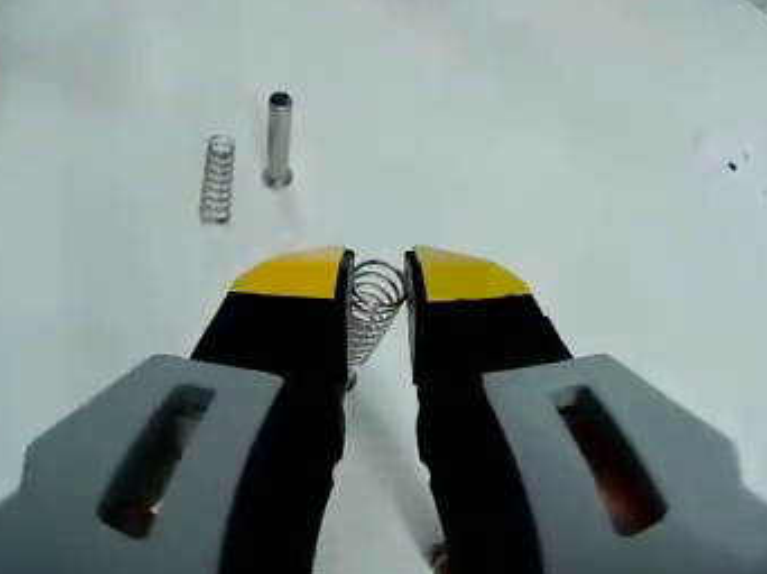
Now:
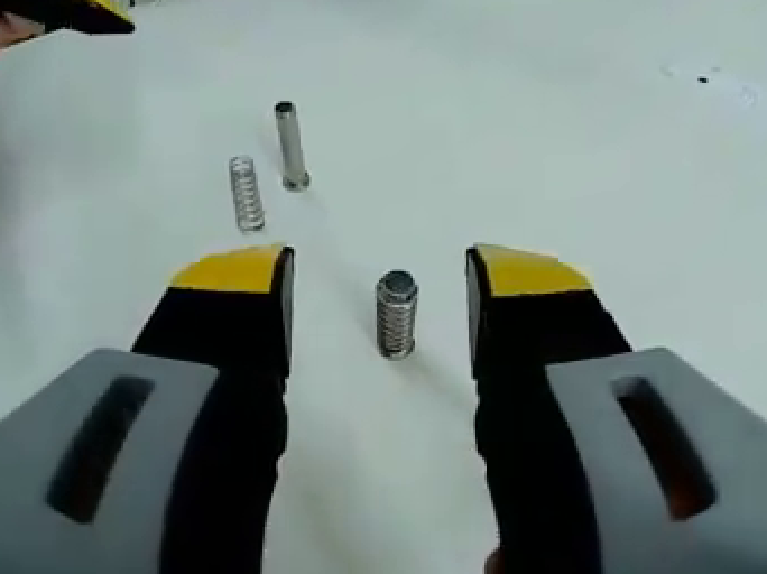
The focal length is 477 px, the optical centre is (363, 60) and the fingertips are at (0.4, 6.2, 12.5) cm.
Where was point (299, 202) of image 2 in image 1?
[275, 201]
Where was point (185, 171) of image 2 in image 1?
[161, 131]
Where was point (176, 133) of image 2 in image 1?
[163, 88]
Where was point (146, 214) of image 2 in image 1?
[107, 174]
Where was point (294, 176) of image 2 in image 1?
[276, 171]
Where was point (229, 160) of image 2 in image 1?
[210, 137]
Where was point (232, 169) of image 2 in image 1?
[210, 147]
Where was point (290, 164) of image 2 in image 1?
[273, 159]
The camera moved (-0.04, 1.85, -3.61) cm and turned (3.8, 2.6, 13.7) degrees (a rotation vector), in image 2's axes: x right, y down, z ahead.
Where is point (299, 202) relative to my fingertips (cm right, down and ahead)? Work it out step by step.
Same point in image 1: (275, 201)
Lens distortion: small
Corrected for the turn = (275, 201) rotated by (-3.8, -2.6, -13.7) degrees = (291, 257)
Disparity in y = 257 - 202 = 55 px
Pixels from centre = 257 - 60 = 197 px
Depth = (focal length * move down - pixels from centre * move ahead) / disparity = (477 * 1.85 - 197 * (-3.61)) / 55 = (882.45 - (-711.17)) / 55 = 1593.62 / 55 = 29.0 cm
Right of the camera ~ -4.0 cm
Down from the camera ~ 9.0 cm
From the fingertips = (right, down, depth) - fingertips = (-4.0, 9.0, 29.0) - (0.4, 6.2, 12.5) = (-4.4, 2.8, 16.5) cm
Between the fingers? no
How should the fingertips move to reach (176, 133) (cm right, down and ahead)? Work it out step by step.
Same point in image 1: (163, 88)
Lens distortion: small
Corrected for the turn = (163, 88) rotated by (-3.8, -2.6, -13.7) degrees = (152, 171)
Disparity in y = 171 - 133 = 38 px
Pixels from centre = 171 - 60 = 111 px
Depth = (focal length * move down - pixels from centre * move ahead) / disparity = (477 * 1.85 - 111 * (-3.61)) / 38 = (882.45 - (-400.71)) / 38 = 1283.16 / 38 = 33.8 cm
Right of the camera ~ -14.1 cm
Down from the camera ~ 5.5 cm
From the fingertips = (right, down, depth) - fingertips = (-14.1, 5.5, 33.8) - (0.4, 6.2, 12.5) = (-14.5, -0.7, 21.3) cm
Between the fingers? no
